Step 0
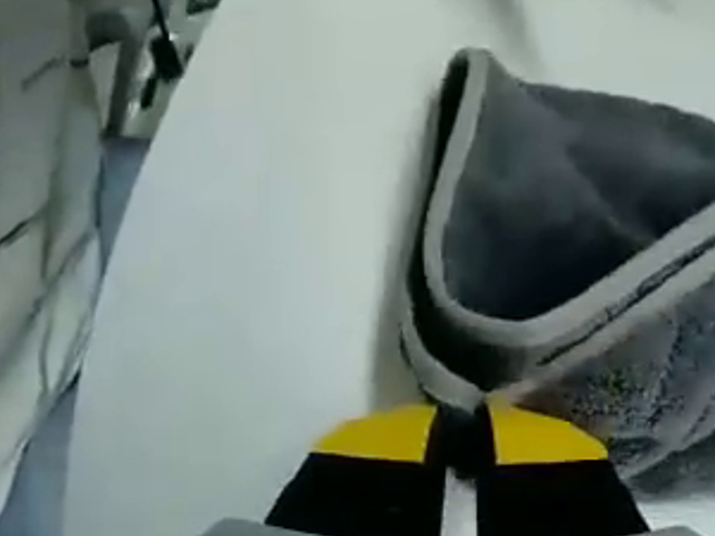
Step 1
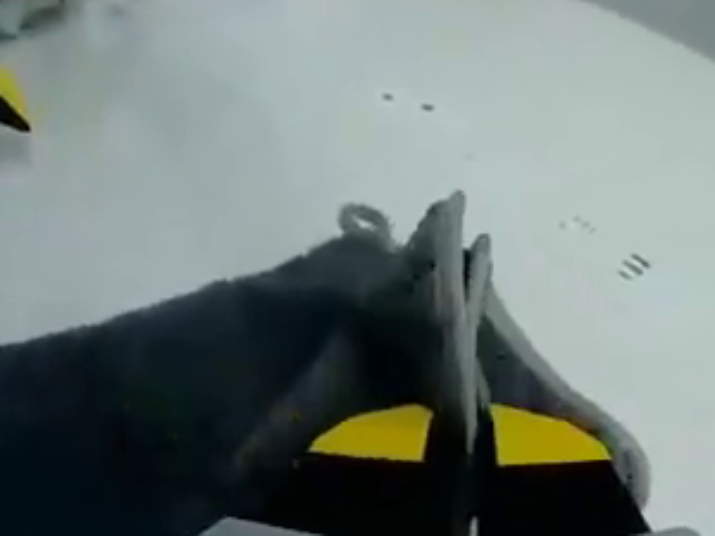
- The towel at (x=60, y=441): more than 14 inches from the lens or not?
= no
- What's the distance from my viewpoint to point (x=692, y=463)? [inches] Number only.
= 6.7
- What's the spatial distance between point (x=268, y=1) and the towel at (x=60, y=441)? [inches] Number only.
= 22.3
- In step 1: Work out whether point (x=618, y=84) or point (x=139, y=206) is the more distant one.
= point (x=618, y=84)
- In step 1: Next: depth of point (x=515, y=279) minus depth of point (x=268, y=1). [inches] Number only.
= -12.3
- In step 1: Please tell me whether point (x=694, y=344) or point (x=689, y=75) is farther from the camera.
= point (x=689, y=75)
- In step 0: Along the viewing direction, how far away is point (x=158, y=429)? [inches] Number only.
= 5.7
